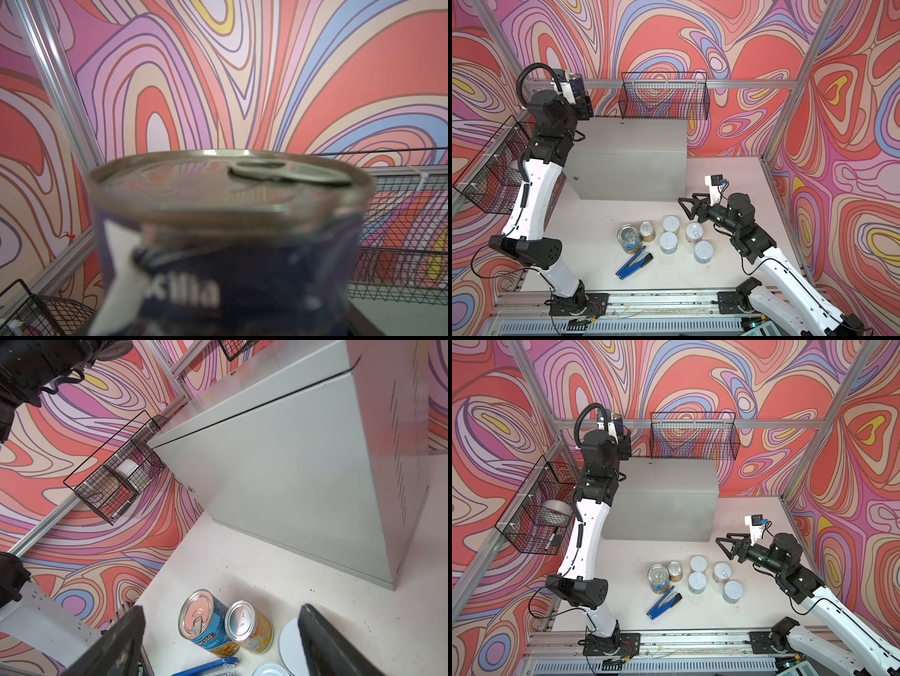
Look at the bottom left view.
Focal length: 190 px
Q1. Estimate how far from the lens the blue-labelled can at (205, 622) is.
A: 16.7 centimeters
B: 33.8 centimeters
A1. B

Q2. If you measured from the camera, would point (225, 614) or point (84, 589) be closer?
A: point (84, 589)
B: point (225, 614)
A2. B

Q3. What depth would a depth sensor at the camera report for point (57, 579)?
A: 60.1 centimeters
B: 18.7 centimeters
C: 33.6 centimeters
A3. A

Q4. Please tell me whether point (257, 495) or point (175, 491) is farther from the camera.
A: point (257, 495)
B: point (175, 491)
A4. B

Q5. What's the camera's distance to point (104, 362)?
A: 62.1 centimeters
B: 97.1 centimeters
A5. A

